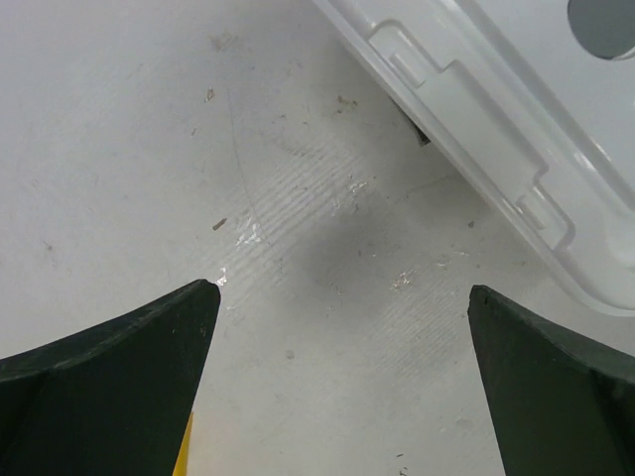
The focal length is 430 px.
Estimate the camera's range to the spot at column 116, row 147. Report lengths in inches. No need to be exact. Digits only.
13
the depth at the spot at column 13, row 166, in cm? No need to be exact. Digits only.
32
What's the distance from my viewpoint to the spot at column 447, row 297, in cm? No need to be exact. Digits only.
32
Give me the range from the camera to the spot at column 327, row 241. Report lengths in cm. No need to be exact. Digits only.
32
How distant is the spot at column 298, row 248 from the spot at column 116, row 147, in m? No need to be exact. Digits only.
0.15
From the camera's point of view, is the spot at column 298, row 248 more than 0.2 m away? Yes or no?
yes
